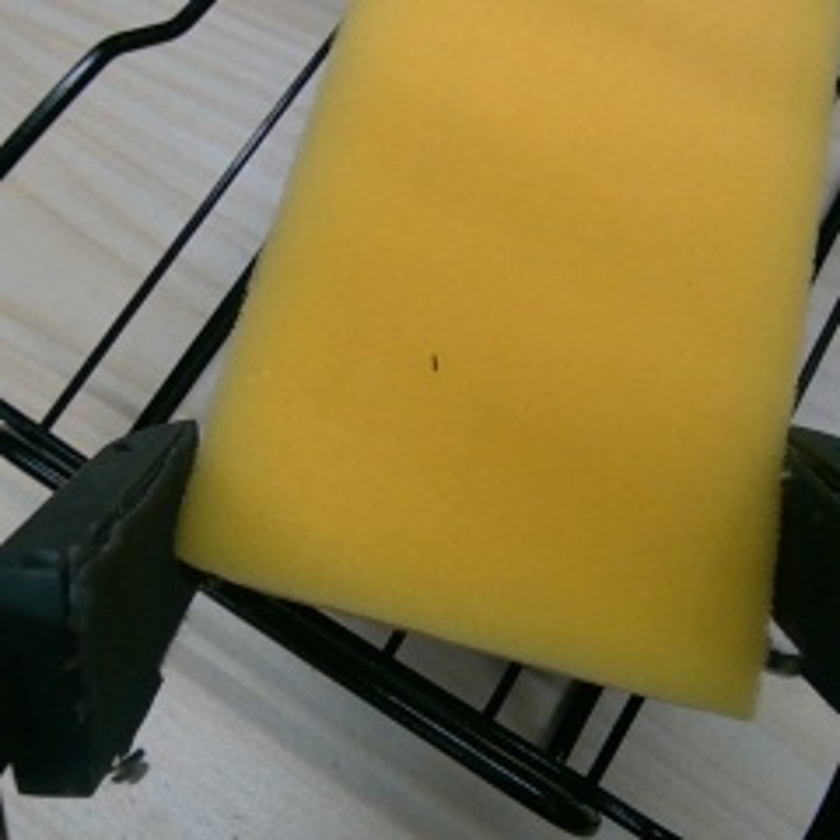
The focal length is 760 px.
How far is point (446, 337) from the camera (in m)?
0.091
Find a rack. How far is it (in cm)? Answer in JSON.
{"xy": [526, 764], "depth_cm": 10.4}
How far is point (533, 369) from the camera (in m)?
0.091
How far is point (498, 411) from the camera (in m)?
0.090
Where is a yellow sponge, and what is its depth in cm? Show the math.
Pixel: (484, 470)
Edges: (255, 292), (793, 358)
Apparent span = √((793 - 255)² + (358 - 292)²) = 542 px
Actual span ≈ 6.6 cm
Depth = focal length · actual span / apparent span = 760 · 6.6 / 542 = 9.3 cm
